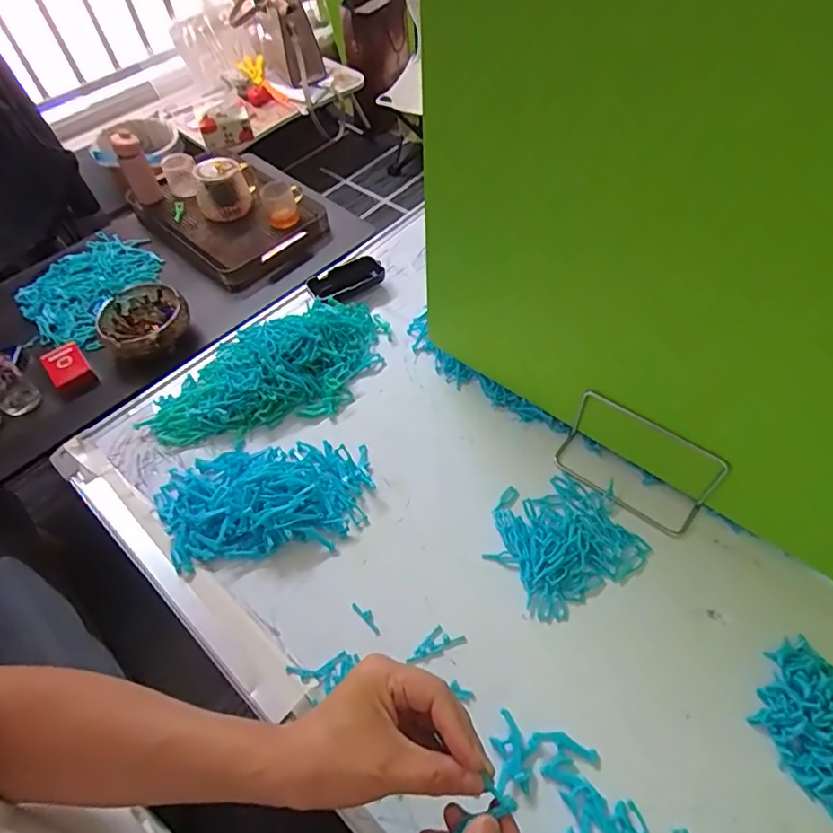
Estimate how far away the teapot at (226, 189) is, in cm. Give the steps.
Endpoints: (222, 156), (222, 222)
True size: about 12.9 cm
Size in pixels = 222 - 156 = 66 px
Focal length: about 540 px
Depth = focal length * true size / size in pixels = 540 * 12.9 / 66 = 105.5 cm
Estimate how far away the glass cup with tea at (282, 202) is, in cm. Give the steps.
Endpoints: (280, 181), (280, 230)
True size: about 9.3 cm
Size in pixels = 230 - 181 = 49 px
Depth = focal length * true size / size in pixels = 540 * 9.3 / 49 = 102.5 cm
